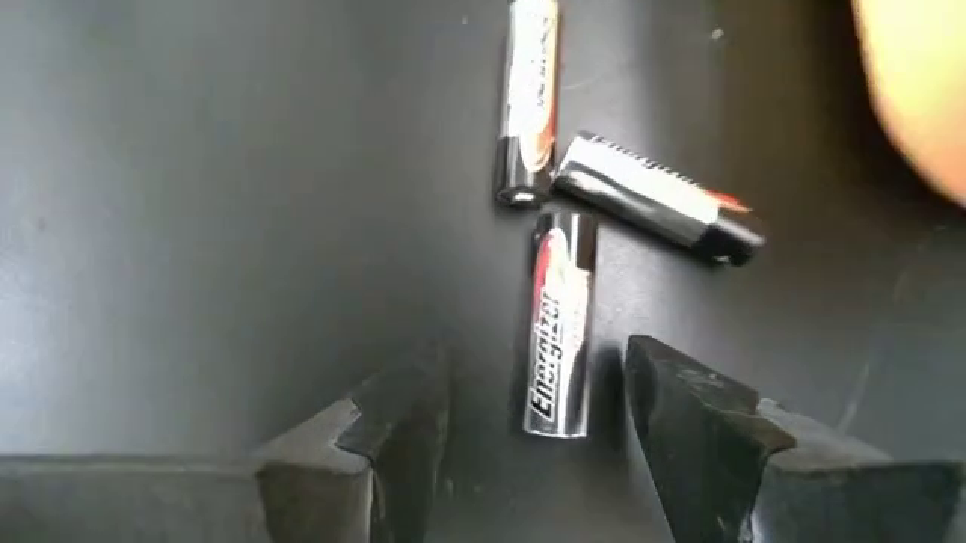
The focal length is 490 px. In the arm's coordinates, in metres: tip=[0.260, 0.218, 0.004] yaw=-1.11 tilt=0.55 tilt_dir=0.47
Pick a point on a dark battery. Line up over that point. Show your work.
Dark battery: pixel (609, 175)
Spot straight below the gripper: (533, 357)
Offset right in the picture: about 0.016 m
Offset up in the picture: about 0.040 m
Picture right, in the arm's axes = (cos(yaw), sin(yaw)) = (cos(-1.11), sin(-1.11)) = (0.445, -0.896)
Picture up, in the arm's axes = (-sin(yaw), cos(yaw)) = (0.896, 0.445)
Move = offset right * picture right + offset up * picture up = 0.016 * (0.445, -0.896) + 0.040 * (0.896, 0.445) = (0.043, 0.003) m
Goal = tip + move = (0.260, 0.218) + (0.043, 0.003) = (0.303, 0.221) m
Length of the move = sqrt(0.043^2 + 0.003^2) = 0.043 m
Lined up before the move (within 0.02 m)? 0.043 >= 0.02, so no
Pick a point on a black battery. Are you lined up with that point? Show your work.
Black battery: pixel (529, 115)
Spot straight below the gripper: (533, 357)
Offset right in the picture: about -0.001 m
Offset up in the picture: about 0.053 m
Picture right, in the arm's axes = (cos(yaw), sin(yaw)) = (cos(-1.11), sin(-1.11)) = (0.445, -0.896)
Picture up, in the arm's axes = (-sin(yaw), cos(yaw)) = (0.896, 0.445)
Move = offset right * picture right + offset up * picture up = -0.001 * (0.445, -0.896) + 0.053 * (0.896, 0.445) = (0.047, 0.024) m
Goal = tip + move = (0.260, 0.218) + (0.047, 0.024) = (0.307, 0.242) m
Length of the move = sqrt(0.047^2 + 0.024^2) = 0.053 m
Lined up (within 0.02 m)? 0.053 >= 0.02, so no
